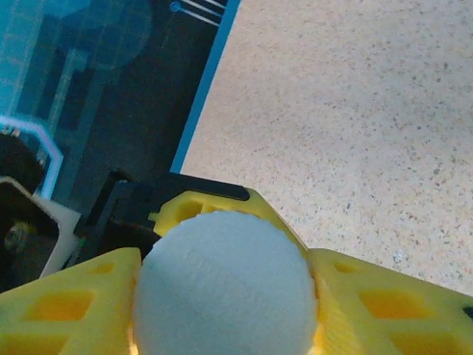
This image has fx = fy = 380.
Estimate how far from the lens the cap near x=224, y=279 is. Report lengths in inches.
Answer: 3.2
